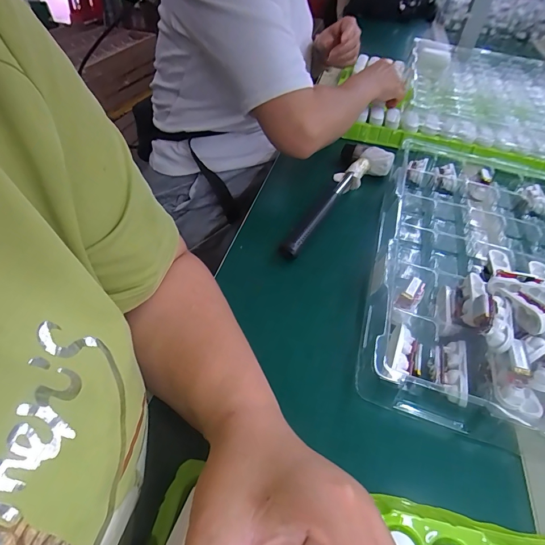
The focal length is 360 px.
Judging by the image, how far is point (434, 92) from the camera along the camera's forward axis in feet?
2.144

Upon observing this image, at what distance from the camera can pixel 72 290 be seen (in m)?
0.182

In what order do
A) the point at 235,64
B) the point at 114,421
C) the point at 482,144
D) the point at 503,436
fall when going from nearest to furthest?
1. the point at 114,421
2. the point at 503,436
3. the point at 235,64
4. the point at 482,144

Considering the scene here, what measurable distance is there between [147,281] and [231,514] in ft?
0.525

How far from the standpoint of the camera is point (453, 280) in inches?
14.87

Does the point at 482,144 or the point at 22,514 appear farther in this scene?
the point at 482,144

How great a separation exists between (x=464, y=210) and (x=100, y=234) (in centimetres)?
44.0

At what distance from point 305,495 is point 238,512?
31 mm

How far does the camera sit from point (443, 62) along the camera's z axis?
0.714 m

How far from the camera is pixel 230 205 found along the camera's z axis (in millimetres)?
618

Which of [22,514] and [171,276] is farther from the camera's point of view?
[171,276]

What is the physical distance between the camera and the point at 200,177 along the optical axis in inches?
23.65

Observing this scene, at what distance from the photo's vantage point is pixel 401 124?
1.979 ft

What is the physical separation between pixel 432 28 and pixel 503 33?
196 mm

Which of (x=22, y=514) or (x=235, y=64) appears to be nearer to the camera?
(x=22, y=514)

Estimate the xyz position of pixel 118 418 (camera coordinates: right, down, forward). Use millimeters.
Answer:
(-81, 78, 191)

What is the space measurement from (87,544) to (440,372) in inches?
10.91

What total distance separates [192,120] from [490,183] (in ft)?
1.491

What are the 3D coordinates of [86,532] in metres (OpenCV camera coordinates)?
(-0.088, 0.123, 0.170)

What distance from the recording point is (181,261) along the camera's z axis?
0.322 metres

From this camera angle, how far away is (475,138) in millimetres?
572

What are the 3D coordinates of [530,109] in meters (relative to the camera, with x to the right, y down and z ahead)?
(0.449, -0.283, 0.628)

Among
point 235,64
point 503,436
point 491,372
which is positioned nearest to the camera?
point 503,436
